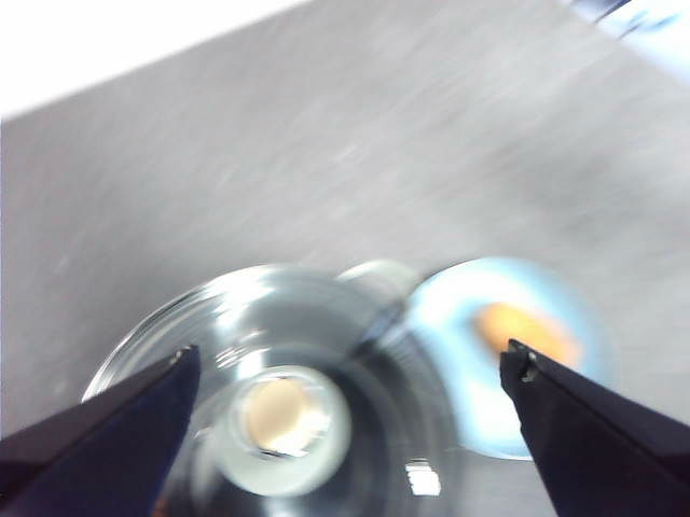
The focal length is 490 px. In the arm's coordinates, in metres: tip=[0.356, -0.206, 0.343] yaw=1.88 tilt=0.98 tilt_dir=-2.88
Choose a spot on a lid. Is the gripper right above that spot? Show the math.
Lid: at (271, 335)
Spot straight below the gripper: below the image
Gap right in the image ≈ -0.047 m
Gap up in the image ≈ 0.118 m
Image right, in the arm's axes = (cos(yaw), sin(yaw)) = (cos(1.88), sin(1.88)) = (-0.304, 0.953)
Image up, in the arm's axes = (-sin(yaw), cos(yaw)) = (-0.953, -0.304)
Move = gap right × image right + gap up × image up = -0.047 × (-0.304, 0.953) + 0.118 × (-0.953, -0.304) = (-0.098, -0.081) m
New position = tip + move = (0.356, -0.206) + (-0.098, -0.081) = (0.258, -0.287) m
Length of the move = √((-0.098)² + (-0.081)²) = 0.127 m
Lined up (within 0.02 m)? 0.127 ≥ 0.02, so no
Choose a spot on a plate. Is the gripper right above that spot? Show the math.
Plate: at (453, 324)
Spot straight below the gripper: below the image
Gap right in the image ≈ 0.132 m
Gap up in the image ≈ 0.189 m
Image right, in the arm's axes = (cos(yaw), sin(yaw)) = (cos(1.88), sin(1.88)) = (-0.304, 0.953)
Image up, in the arm's axes = (-sin(yaw), cos(yaw)) = (-0.953, -0.304)
Move = gap right × image right + gap up × image up = 0.132 × (-0.304, 0.953) + 0.189 × (-0.953, -0.304) = (-0.220, 0.068) m
New position = tip + move = (0.356, -0.206) + (-0.220, 0.068) = (0.136, -0.138) m
Length of the move = √((-0.220)² + 0.068²) = 0.230 m
Lined up (within 0.02 m)? 0.230 ≥ 0.02, so no
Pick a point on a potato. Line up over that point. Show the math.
Potato: at (525, 329)
Spot straight below the gripper: below the image
Gap right in the image ≈ 0.188 m
Gap up in the image ≈ 0.164 m
Image right, in the arm's axes = (cos(yaw), sin(yaw)) = (cos(1.88), sin(1.88)) = (-0.304, 0.953)
Image up, in the arm's axes = (-sin(yaw), cos(yaw)) = (-0.953, -0.304)
Move = gap right × image right + gap up × image up = 0.188 × (-0.304, 0.953) + 0.164 × (-0.953, -0.304) = (-0.213, 0.129) m
New position = tip + move = (0.356, -0.206) + (-0.213, 0.129) = (0.143, -0.077) m
Length of the move = √((-0.213)² + 0.129²) = 0.249 m
Lined up before moving (within 0.02 m)? 0.249 ≥ 0.02, so no
